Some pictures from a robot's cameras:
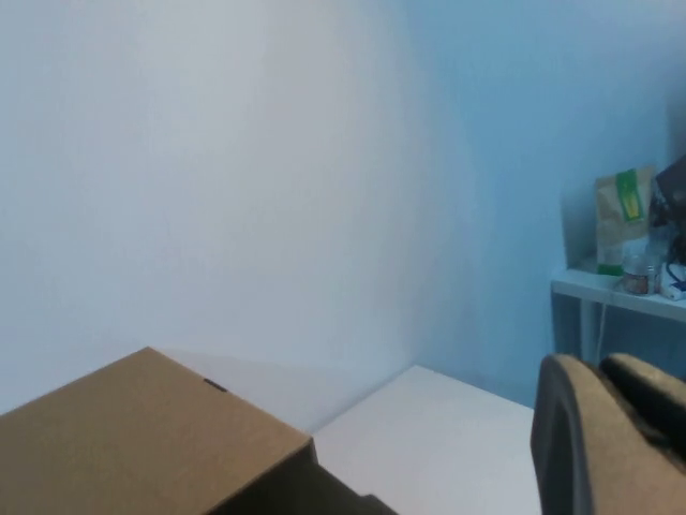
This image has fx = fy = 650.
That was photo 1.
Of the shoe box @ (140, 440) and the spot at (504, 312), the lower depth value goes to the shoe box @ (140, 440).
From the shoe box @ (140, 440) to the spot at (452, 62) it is 87.6 centimeters.
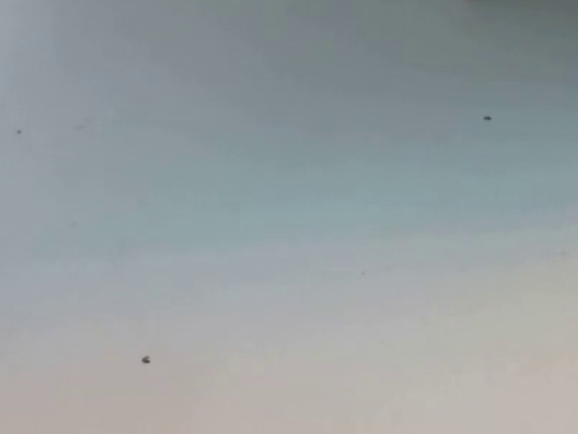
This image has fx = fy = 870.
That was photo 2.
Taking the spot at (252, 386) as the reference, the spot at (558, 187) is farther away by 4.7 centimeters.
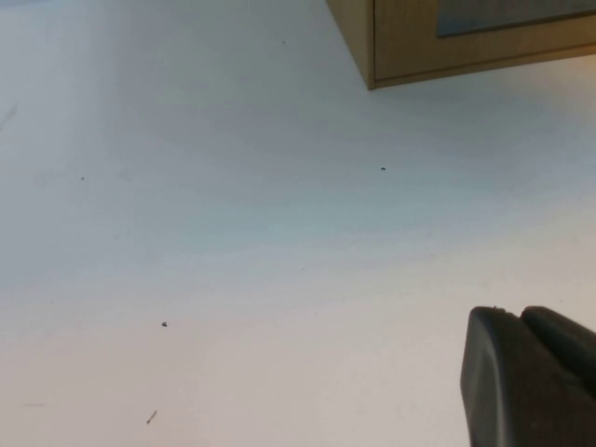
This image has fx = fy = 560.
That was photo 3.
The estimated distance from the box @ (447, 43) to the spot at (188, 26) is 26.0 centimeters.
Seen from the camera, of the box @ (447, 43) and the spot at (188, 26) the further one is the spot at (188, 26).
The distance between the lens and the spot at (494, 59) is 42.8 centimeters.
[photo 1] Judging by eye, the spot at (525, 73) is 138.2 centimeters from the camera.
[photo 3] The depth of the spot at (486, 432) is 10.0 centimeters.
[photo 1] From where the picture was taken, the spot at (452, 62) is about 121.1 centimeters away.
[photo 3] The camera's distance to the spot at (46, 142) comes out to 41.2 centimeters.
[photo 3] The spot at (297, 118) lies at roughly 40.9 centimeters from the camera.
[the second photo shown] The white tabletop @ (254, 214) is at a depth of 32.6 centimeters.
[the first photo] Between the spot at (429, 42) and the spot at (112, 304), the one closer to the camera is the spot at (112, 304).
